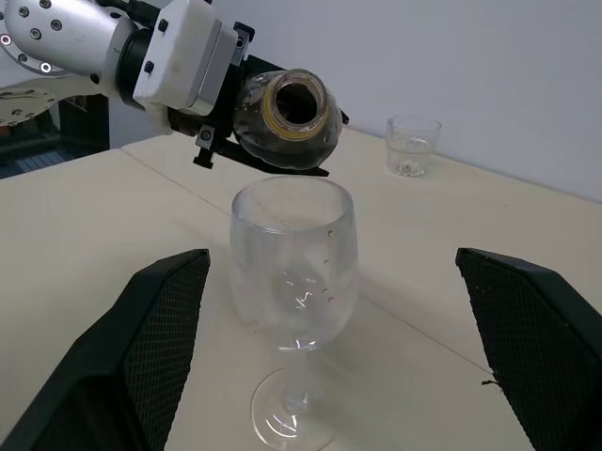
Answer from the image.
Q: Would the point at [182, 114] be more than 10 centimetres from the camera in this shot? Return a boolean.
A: True
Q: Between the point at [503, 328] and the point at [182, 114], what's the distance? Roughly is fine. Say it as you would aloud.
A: Twenty centimetres
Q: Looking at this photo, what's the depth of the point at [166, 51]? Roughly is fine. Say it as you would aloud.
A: Sixteen centimetres
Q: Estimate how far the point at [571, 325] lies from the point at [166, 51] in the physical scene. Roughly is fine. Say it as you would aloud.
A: Seventeen centimetres
